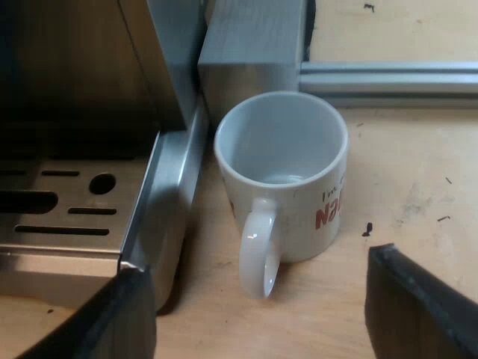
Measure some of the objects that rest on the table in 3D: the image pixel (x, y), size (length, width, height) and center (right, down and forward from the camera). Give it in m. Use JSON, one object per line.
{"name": "white mug", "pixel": [281, 156], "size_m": [0.113, 0.077, 0.095], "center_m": [0.033, 0.018, 0.302]}

